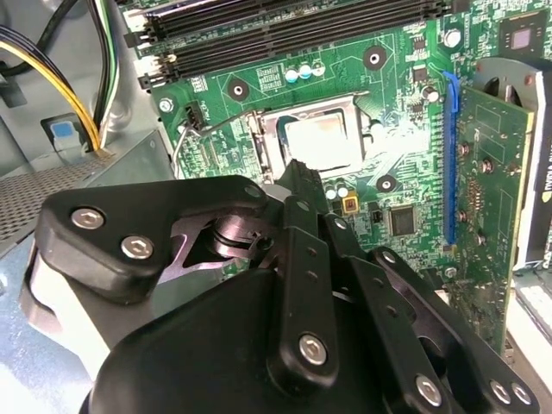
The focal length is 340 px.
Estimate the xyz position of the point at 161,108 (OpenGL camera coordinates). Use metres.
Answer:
(-0.066, 0.056, -0.198)

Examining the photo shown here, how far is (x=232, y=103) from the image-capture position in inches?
7.74

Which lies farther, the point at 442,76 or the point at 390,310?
the point at 442,76

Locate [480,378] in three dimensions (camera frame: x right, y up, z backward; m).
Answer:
(0.050, -0.042, -0.082)

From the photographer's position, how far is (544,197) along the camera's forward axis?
135 millimetres

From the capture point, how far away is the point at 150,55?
0.18 m

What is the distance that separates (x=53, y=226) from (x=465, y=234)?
0.661 ft

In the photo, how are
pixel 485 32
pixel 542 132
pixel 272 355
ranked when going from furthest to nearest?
pixel 485 32 > pixel 542 132 > pixel 272 355

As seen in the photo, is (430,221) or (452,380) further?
(430,221)

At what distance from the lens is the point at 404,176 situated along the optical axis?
211 millimetres

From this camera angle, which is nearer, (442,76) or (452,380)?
(452,380)

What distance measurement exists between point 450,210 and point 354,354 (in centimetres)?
16.3

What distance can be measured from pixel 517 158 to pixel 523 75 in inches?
1.21

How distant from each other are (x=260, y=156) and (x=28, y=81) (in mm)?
151

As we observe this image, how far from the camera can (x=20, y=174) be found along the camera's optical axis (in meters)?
0.20

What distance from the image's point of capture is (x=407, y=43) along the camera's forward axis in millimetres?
175

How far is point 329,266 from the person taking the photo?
9.2 cm

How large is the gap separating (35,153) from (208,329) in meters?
0.23

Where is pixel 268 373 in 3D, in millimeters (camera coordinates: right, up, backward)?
(-1, -31, -63)

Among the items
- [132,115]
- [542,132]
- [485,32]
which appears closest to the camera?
[542,132]

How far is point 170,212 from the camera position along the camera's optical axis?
3.49 inches

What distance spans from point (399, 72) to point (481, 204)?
0.08 m

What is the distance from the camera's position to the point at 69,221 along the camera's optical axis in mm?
71
